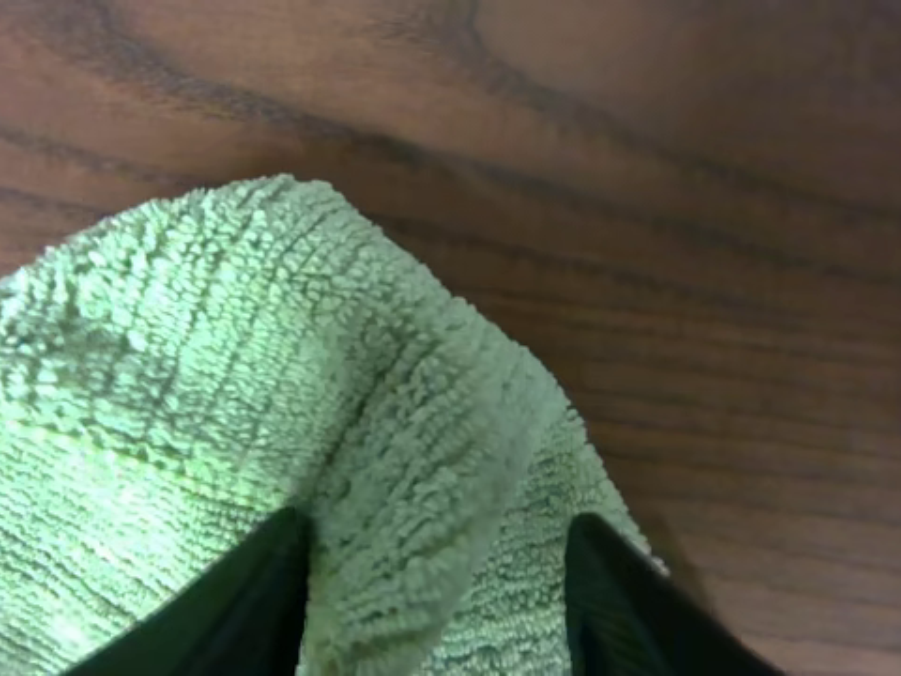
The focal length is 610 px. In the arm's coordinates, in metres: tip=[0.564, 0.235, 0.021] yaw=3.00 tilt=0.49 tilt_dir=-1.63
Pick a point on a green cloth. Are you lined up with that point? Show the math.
Green cloth: pixel (226, 367)
Where the gripper would land: (434, 558)
Gap right in the picture ≈ -0.034 m
Gap up in the picture ≈ 0.030 m
Picture right, in the arm's axes = (cos(yaw), sin(yaw)) = (cos(3.00), sin(3.00)) = (-0.990, 0.141)
Picture up, in the arm's axes = (-sin(yaw), cos(yaw)) = (-0.141, -0.990)
Move = gap right × picture right + gap up × picture up = -0.034 × (-0.990, 0.141) + 0.030 × (-0.141, -0.990) = (0.029, -0.034) m
New position = tip + move = (0.564, 0.235) + (0.029, -0.034) = (0.593, 0.201) m
Distance to move = √(0.029² + (-0.034)²) = 0.045 m
Lined up (within 0.02 m)? 0.045 ≥ 0.02, so no
